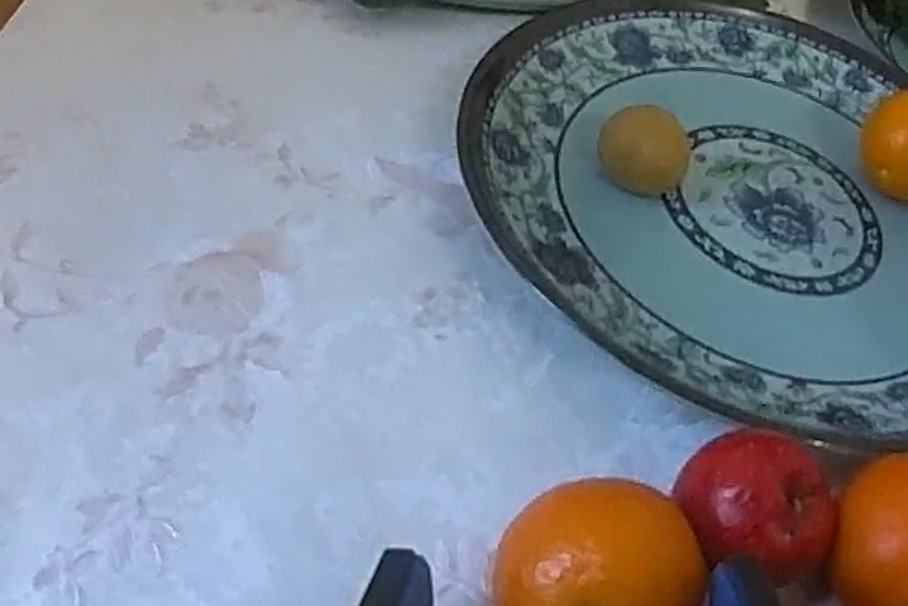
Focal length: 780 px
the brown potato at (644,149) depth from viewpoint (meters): 0.188
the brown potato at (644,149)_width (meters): 0.024
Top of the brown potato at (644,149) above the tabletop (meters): 0.024
